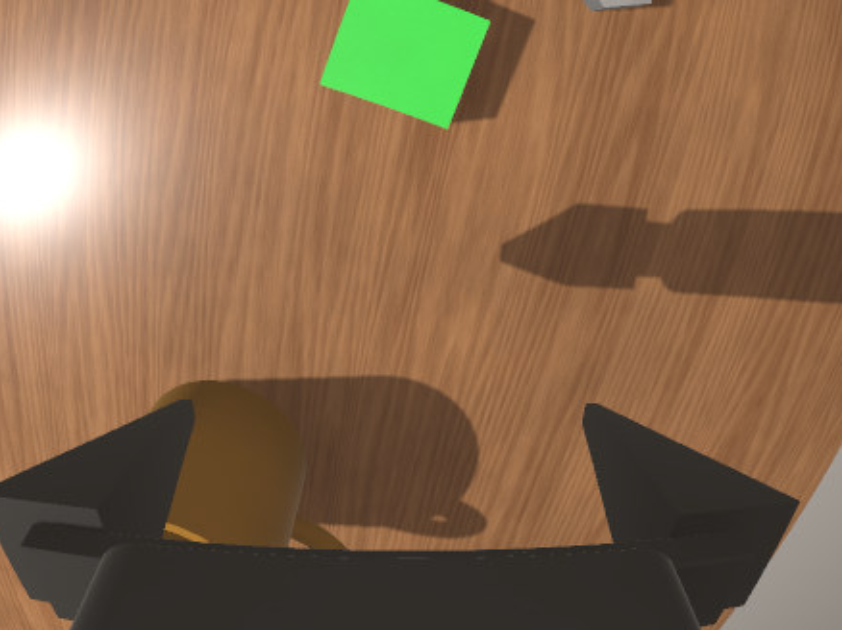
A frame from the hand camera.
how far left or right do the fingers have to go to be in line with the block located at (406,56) Right 0.005 meters.
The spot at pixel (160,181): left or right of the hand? Left.
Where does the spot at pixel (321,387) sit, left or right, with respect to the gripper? Left.
